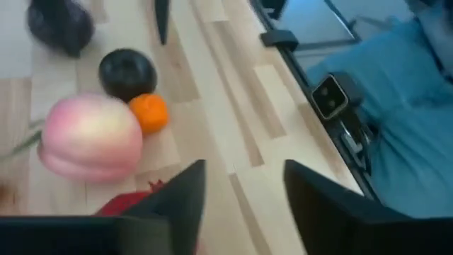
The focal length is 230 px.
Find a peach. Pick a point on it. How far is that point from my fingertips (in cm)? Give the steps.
Where the fingertips would meet: pixel (249, 170), depth ≈ 11.0 cm
Peach: pixel (92, 140), depth ≈ 17.1 cm
Ahead = object depth − fingertip depth = 17.1 − 11.0 = 6.1 cm
Right of the fingertips ≈ -11.2 cm
Down from the fingertips ≈ -1.1 cm
Distance = √(ahead² + right² + down²) = √(6.1² + (-11.2)² + (-1.1)²) = 12.8 cm
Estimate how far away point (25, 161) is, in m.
0.209
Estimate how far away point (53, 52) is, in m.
0.273
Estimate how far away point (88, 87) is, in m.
0.259
